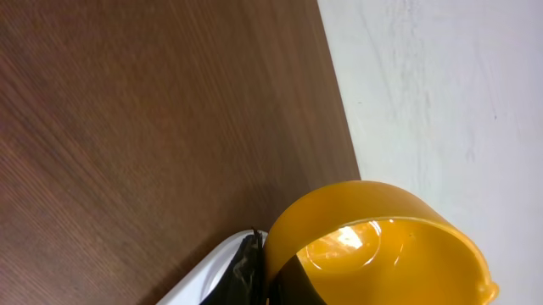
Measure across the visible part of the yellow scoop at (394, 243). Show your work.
Actual size ≈ 6.7 cm
Opposite edges: (265, 243), (472, 243)
Size in pixels = 472 - 265 = 207 px
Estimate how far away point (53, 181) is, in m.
0.235
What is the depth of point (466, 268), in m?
0.100
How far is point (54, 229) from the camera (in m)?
0.239
